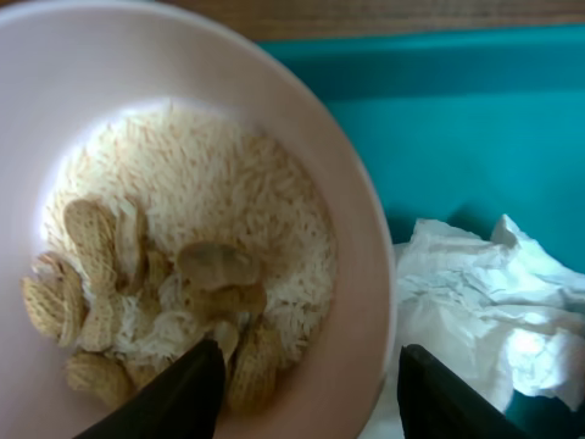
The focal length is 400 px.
> I want to know how far the surface at 373,66 is from the camera. Roughly is fine.
11 cm
> What depth would a depth sensor at the camera report for the surface at 143,120? Roughly is fine.
12 cm
> From this vantage point, how far off is the flat teal plastic tray @ 506,135? Roughly is fine.
12 cm
> Depth estimate for the surface at 492,31, please. Roughly is fine.
10 cm
> the depth at the surface at 449,165? Roughly is fine.
12 cm
> Does the surface at 172,157 fall at a range of less than 16 cm from the camera? True or false?
true
